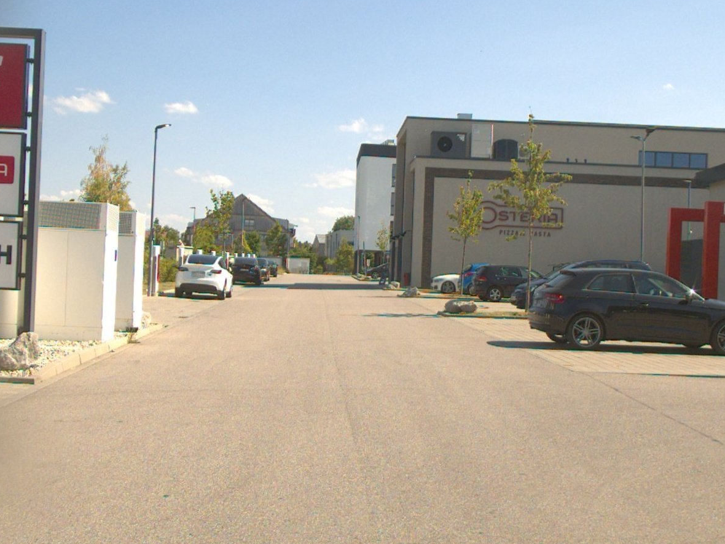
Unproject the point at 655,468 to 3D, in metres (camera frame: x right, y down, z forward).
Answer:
(2.22, 1.42, 7.62)

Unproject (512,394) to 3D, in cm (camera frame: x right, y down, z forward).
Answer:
(171, 133, 1145)

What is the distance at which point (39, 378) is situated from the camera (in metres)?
12.2

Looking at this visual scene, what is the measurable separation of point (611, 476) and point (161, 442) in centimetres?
366

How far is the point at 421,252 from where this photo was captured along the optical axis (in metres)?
54.5

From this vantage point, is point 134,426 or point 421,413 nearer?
point 134,426

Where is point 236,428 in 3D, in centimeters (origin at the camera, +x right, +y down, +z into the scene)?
(-116, 137, 904)

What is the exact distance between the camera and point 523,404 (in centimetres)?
1074

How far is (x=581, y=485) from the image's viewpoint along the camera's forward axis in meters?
6.91

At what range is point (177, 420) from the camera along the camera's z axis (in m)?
9.49

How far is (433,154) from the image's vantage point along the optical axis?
5641 centimetres

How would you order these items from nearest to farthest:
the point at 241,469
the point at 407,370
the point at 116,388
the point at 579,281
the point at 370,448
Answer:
the point at 241,469
the point at 370,448
the point at 116,388
the point at 407,370
the point at 579,281

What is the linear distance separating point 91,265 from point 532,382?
25.8 feet

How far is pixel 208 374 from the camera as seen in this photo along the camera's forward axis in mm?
13176

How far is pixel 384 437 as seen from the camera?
350 inches

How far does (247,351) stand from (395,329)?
5975mm

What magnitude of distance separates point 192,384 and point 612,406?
195 inches

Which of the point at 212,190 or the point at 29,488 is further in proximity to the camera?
the point at 212,190

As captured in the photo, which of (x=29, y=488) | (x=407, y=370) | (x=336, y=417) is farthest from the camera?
(x=407, y=370)

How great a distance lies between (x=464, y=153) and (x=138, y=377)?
4514 centimetres

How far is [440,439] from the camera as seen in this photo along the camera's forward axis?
8753 millimetres

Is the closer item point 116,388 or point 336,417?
point 336,417

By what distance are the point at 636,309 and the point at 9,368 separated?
10.7 meters
